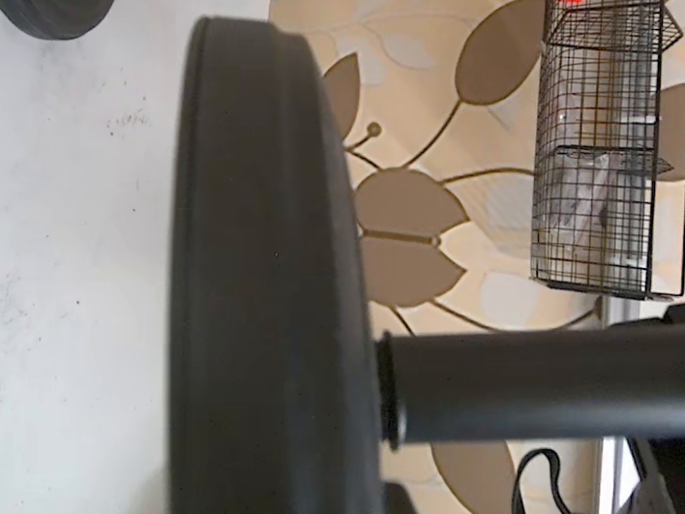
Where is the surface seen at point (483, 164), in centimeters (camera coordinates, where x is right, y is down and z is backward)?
(15.9, -10.3, -75.0)

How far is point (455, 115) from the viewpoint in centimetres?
75.3

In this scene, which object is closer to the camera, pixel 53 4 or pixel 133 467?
pixel 53 4

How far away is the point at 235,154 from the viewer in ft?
0.261

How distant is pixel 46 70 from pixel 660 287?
2.092ft

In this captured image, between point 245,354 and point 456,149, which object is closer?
point 245,354

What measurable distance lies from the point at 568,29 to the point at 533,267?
0.740ft

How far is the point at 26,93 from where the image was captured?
0.300m

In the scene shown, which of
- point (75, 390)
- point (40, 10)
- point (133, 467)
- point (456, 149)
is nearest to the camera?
point (40, 10)

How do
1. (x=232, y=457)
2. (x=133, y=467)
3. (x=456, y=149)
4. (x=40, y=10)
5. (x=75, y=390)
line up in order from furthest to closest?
(x=456, y=149)
(x=133, y=467)
(x=75, y=390)
(x=40, y=10)
(x=232, y=457)

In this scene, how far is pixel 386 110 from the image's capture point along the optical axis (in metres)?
0.761

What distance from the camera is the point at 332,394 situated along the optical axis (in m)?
0.076

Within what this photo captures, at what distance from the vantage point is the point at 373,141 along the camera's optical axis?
76.5 cm

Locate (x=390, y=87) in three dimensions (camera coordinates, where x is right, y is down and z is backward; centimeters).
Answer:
(5.5, -19.2, -76.0)

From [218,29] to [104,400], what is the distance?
383 millimetres

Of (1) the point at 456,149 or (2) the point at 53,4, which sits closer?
(2) the point at 53,4

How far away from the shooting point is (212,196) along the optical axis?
0.254ft

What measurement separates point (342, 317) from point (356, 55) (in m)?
0.724

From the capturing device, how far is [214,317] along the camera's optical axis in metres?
0.074

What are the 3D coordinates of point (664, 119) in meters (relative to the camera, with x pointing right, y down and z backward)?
(0.342, -0.142, -0.707)

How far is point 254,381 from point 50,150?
30.0cm

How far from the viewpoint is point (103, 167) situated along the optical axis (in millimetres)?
384

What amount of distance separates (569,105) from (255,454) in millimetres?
631
